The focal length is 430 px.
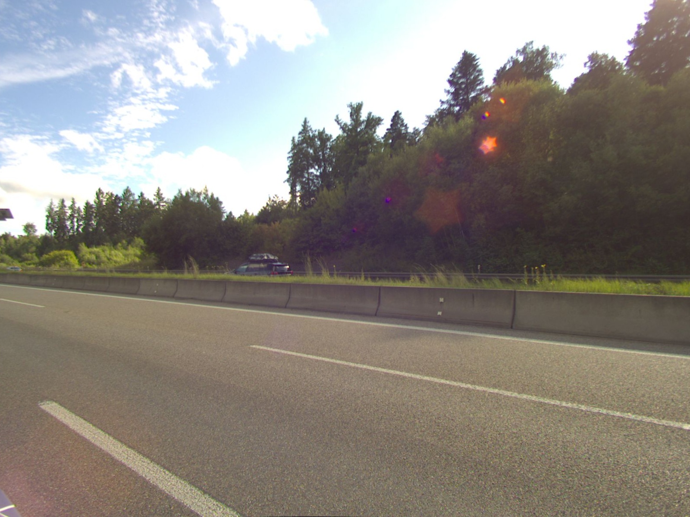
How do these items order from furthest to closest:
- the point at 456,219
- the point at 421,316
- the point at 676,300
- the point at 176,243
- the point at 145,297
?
the point at 176,243 > the point at 456,219 > the point at 145,297 > the point at 421,316 > the point at 676,300

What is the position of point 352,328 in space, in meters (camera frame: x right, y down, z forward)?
(0.15, 1.53, 9.74)

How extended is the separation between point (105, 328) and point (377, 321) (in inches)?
256

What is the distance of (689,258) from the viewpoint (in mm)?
25588

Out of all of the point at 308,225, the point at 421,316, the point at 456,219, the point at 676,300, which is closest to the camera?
the point at 676,300

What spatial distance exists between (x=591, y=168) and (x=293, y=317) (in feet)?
76.9

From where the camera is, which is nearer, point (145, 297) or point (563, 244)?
point (145, 297)

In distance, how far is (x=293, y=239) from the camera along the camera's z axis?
44989 mm

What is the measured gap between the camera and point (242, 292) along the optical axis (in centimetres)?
1545

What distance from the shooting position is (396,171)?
3714cm

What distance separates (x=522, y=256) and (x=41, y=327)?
93.2 ft

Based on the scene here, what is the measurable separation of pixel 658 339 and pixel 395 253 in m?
32.4

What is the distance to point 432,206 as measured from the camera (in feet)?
113

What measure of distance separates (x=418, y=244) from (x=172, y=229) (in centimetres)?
3598

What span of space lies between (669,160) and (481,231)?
10.9m

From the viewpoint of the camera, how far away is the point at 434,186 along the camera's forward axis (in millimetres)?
33120

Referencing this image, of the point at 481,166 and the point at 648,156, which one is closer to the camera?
the point at 648,156

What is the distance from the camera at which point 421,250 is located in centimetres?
3526

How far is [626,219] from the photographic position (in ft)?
105

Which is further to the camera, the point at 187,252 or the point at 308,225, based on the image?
the point at 187,252

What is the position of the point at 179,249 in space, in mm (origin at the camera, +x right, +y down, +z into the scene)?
(-23682, -1278, 59836)

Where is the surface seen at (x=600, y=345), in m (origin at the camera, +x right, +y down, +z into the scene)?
(4.33, 1.44, 7.68)

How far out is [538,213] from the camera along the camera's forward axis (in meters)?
29.8
